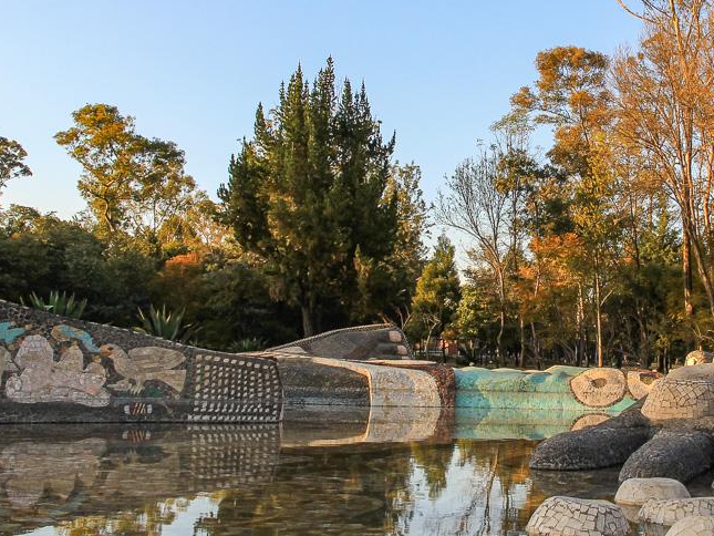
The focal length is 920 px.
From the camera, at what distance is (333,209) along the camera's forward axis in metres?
26.4

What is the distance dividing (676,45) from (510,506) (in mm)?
15186

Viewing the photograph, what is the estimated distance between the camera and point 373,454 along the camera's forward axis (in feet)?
31.1

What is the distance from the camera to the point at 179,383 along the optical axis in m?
12.2

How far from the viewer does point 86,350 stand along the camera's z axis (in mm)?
11984

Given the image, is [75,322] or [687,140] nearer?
[75,322]

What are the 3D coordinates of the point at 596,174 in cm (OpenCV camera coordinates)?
(662, -258, 2508)

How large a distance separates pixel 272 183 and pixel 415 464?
64.1ft

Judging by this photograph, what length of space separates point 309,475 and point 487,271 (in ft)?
77.5

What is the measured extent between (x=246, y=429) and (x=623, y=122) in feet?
37.0

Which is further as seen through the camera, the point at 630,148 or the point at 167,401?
the point at 630,148

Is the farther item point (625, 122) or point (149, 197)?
point (149, 197)

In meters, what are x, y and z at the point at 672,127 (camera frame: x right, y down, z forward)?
(6.53, -2.89, 18.56)

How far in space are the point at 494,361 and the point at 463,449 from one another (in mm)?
19030

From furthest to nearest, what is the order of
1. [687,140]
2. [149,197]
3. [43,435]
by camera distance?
[149,197] > [687,140] > [43,435]

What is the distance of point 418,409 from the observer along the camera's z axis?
14513 millimetres

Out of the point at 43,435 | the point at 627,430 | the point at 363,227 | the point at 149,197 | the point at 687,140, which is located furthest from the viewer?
the point at 149,197

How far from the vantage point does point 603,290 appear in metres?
25.8

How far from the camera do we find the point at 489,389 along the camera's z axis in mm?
15148

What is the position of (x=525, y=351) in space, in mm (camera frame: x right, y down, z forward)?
(5306, 2636, 29026)

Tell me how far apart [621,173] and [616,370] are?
8542 millimetres

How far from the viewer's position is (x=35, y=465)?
326 inches

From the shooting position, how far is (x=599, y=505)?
18.6ft
